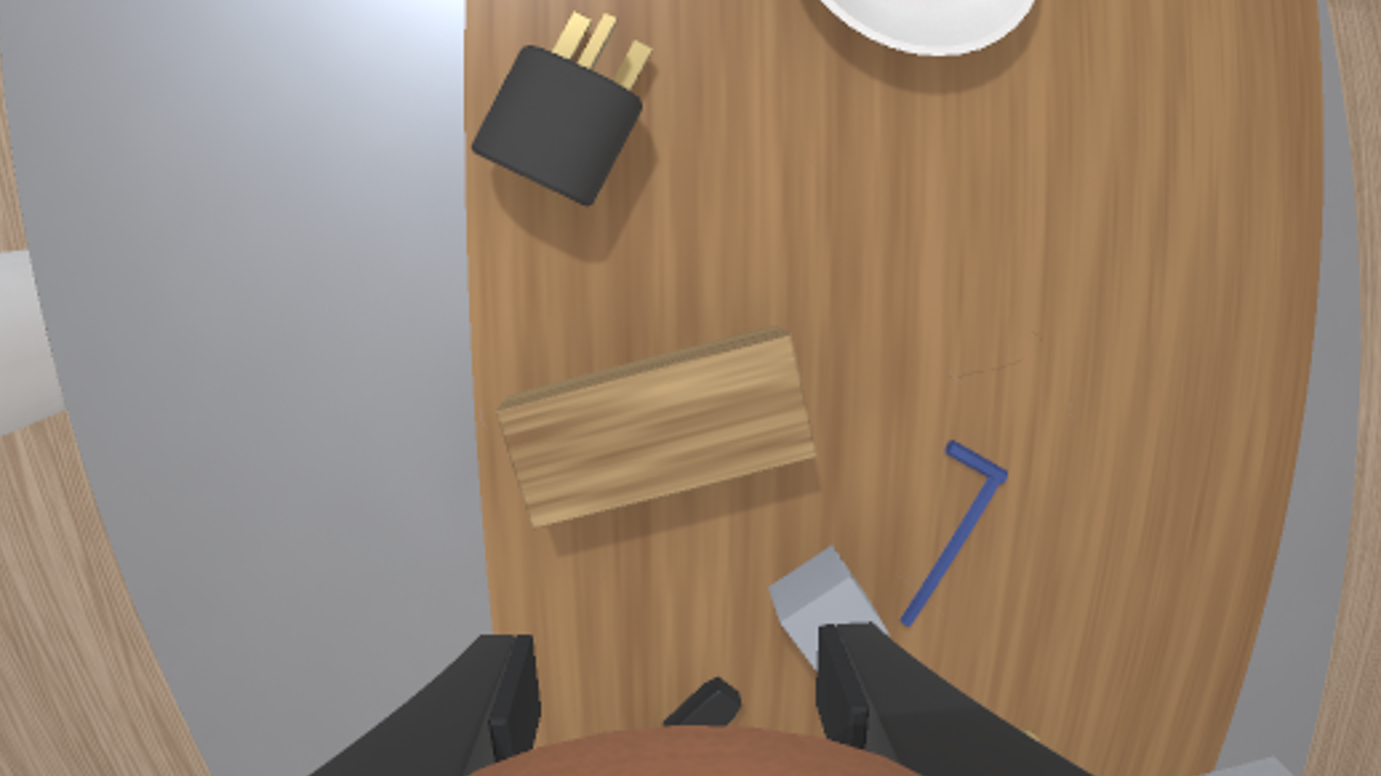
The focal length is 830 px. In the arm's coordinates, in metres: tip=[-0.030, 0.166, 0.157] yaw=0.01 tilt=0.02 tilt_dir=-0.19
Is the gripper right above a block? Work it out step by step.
Block: pixel (657, 428)
Spot straight below the gripper: (656, 416)
Offset right in the picture ≈ 0.000 m
Offset up in the picture ≈ -0.003 m
Picture right, in the arm's axes = (cos(yaw), sin(yaw)) = (cos(0.01), sin(0.01)) = (1.000, 0.010)
Picture up, in the arm's axes = (-sin(yaw), cos(yaw)) = (-0.010, 1.000)
Move = offset right × picture right + offset up × picture up = 0.000 × (1.000, 0.010) + (-0.003) × (-0.010, 1.000) = (0.000, -0.003) m
Target = tip + move = (-0.030, 0.166) + (0.000, -0.003) = (-0.030, 0.163) m
Length of the move = √(0.000² + (-0.003)²) = 0.003 m
Lined up (within 0.02 m)? 0.003 < 0.02, so yes
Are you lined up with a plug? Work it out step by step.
Plug: pixel (707, 705)
Spot straight below the gripper: (656, 416)
Offset right in the picture ≈ 0.015 m
Offset up in the picture ≈ -0.115 m
Picture right, in the arm's axes = (cos(yaw), sin(yaw)) = (cos(0.01), sin(0.01)) = (1.000, 0.010)
Picture up, in the arm's axes = (-sin(yaw), cos(yaw)) = (-0.010, 1.000)
Move = offset right × picture right + offset up × picture up = 0.015 × (1.000, 0.010) + (-0.115) × (-0.010, 1.000) = (0.016, -0.115) m
Target = tip + move = (-0.030, 0.166) + (0.016, -0.115) = (-0.014, 0.051) m
Length of the move = √(0.016² + (-0.115)²) = 0.116 m
Lined up (within 0.02 m)? 0.116 ≥ 0.02, so no
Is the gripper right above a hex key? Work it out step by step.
Hex key: pixel (966, 526)
Spot straight below the gripper: (656, 416)
Offset right in the picture ≈ 0.114 m
Offset up in the picture ≈ -0.051 m
Picture right, in the arm's axes = (cos(yaw), sin(yaw)) = (cos(0.01), sin(0.01)) = (1.000, 0.010)
Picture up, in the arm's axes = (-sin(yaw), cos(yaw)) = (-0.010, 1.000)
Move = offset right × picture right + offset up × picture up = 0.114 × (1.000, 0.010) + (-0.051) × (-0.010, 1.000) = (0.115, -0.050) m
Target = tip + move = (-0.030, 0.166) + (0.115, -0.050) = (0.085, 0.116) m
Length of the move = √(0.115² + (-0.050)²) = 0.125 m
Lined up (within 0.02 m)? 0.125 ≥ 0.02, so no
